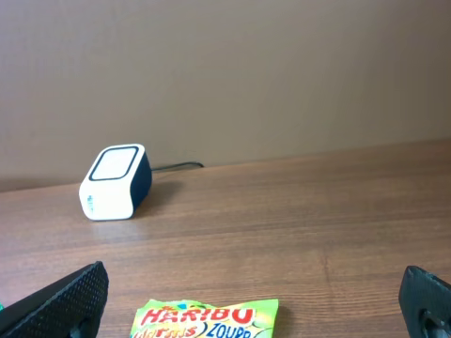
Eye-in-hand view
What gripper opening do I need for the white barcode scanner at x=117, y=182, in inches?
4.4 in

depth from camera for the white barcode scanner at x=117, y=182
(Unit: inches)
19.0 in

